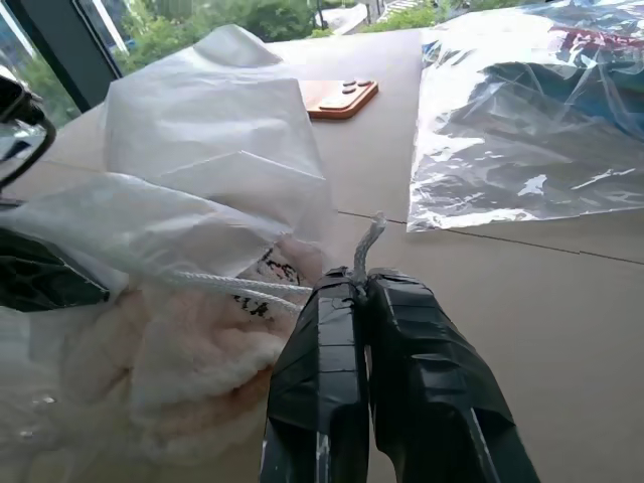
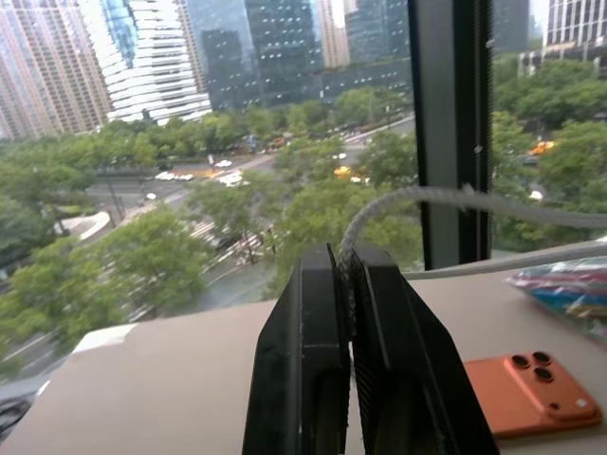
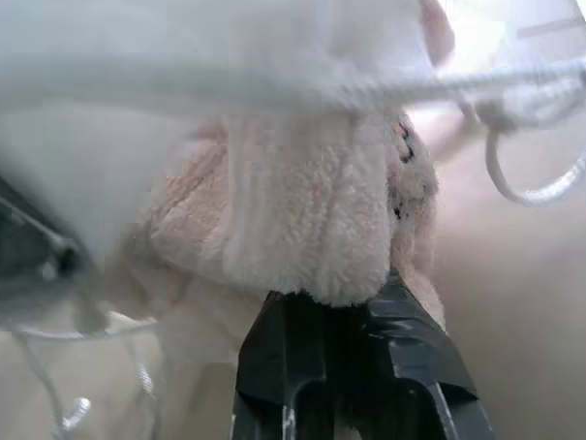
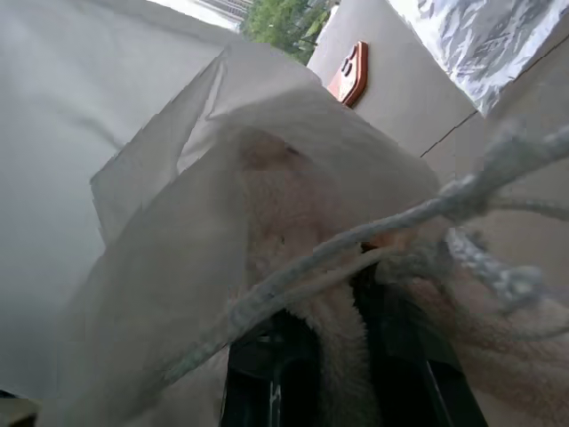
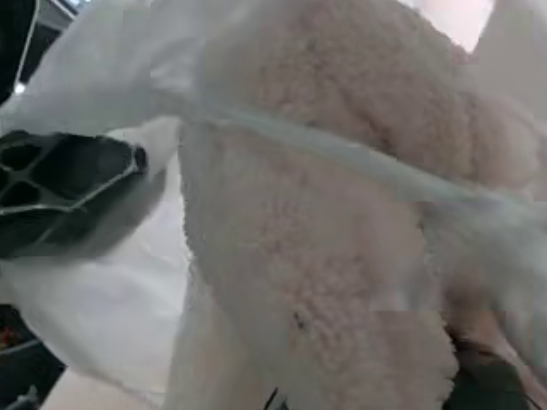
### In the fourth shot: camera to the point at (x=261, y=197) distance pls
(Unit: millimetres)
Its depth is about 93 mm.

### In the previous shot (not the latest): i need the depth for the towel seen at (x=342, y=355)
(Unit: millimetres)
It's roughly 62 mm from the lens.

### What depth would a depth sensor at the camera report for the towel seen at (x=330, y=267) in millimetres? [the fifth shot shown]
The towel seen at (x=330, y=267) sits about 65 mm away.

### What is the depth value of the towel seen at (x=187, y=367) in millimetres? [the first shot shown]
That's 150 mm.

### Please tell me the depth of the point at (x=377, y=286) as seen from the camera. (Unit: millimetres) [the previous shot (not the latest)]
The camera is 69 mm from the point at (x=377, y=286).

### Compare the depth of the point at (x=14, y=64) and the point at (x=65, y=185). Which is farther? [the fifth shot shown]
The point at (x=14, y=64) is further away.

